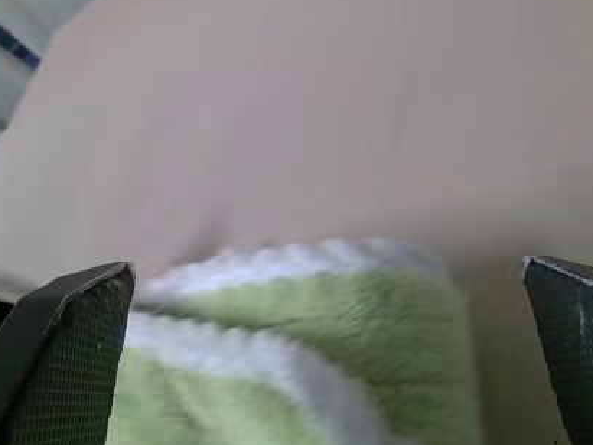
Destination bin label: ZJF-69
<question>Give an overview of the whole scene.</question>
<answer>A folded green cloth with white edging lies against a plain, pale surface. Dark, textured gripper fingers come in from the left and right edges of the view.</answer>
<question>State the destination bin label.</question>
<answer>ZJF-69</answer>
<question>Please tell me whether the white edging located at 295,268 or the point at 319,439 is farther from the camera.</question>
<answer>the white edging located at 295,268</answer>
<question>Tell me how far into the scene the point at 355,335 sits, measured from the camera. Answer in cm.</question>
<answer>11cm</answer>
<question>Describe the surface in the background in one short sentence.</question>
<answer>It is a plain, smooth-looking, pale pinkish-beige surface.</answer>
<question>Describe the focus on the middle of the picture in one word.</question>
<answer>Blurry</answer>
